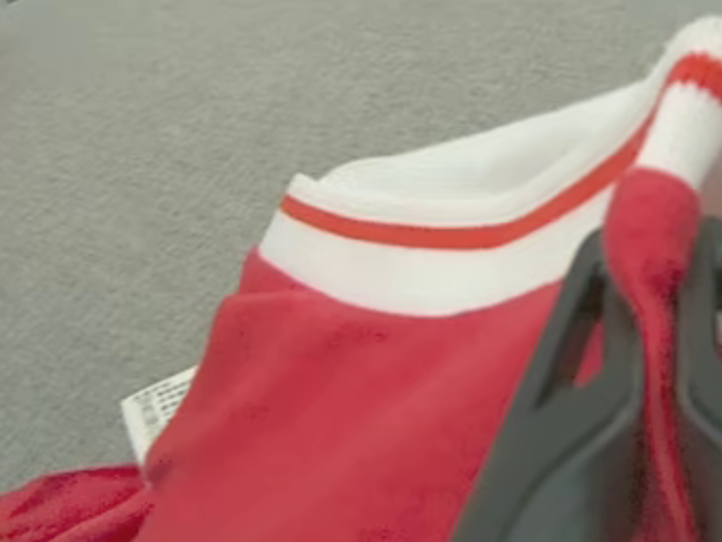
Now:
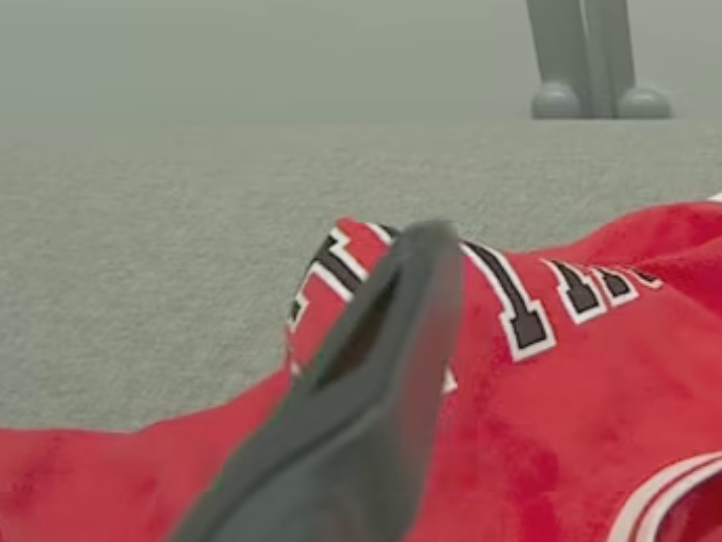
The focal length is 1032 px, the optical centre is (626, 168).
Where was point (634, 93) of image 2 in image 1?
out of view
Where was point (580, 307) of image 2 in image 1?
moved
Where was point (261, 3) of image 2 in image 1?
out of view
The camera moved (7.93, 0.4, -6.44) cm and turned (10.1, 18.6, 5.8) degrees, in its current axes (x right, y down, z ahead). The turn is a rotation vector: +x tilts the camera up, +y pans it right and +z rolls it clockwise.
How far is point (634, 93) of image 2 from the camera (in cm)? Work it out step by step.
Match in image 1: out of view, so can't triangulate
Depth ≈ 77.9 cm
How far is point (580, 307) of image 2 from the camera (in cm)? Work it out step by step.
Match in image 1: it moved, so can't triangulate
Depth ≈ 26.9 cm
